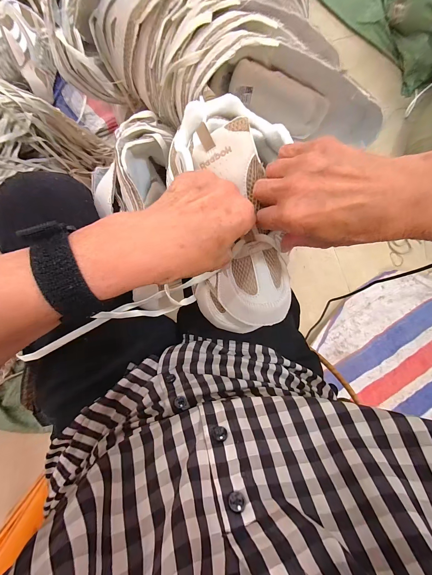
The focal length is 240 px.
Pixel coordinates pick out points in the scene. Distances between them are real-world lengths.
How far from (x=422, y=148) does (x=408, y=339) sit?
1.981ft

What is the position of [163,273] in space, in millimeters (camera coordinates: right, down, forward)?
(-34, -9, 155)

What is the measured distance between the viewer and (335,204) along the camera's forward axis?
0.566 feet

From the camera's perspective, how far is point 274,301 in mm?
256

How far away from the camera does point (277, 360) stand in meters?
0.309

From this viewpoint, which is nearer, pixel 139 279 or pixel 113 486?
pixel 139 279

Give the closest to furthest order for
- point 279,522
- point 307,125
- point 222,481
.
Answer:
point 279,522 < point 222,481 < point 307,125

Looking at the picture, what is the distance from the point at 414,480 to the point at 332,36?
129.0 centimetres

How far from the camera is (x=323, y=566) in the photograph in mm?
129

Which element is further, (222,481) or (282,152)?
(282,152)

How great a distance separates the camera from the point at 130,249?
0.141 meters

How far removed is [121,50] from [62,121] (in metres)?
0.359

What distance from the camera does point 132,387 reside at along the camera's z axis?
0.941 ft

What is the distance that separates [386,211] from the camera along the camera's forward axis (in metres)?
0.162

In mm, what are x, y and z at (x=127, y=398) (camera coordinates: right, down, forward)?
(-101, 128, 280)

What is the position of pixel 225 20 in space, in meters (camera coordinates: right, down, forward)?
(0.010, -0.274, 0.249)

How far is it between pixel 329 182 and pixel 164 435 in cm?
23.4

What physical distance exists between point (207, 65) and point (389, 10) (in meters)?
1.050

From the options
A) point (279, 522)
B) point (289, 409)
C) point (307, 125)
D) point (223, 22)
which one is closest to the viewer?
point (279, 522)

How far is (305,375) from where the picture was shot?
324mm

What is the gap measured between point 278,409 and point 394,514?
87mm

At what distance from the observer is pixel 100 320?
29.5cm

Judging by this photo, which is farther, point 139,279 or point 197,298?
point 197,298
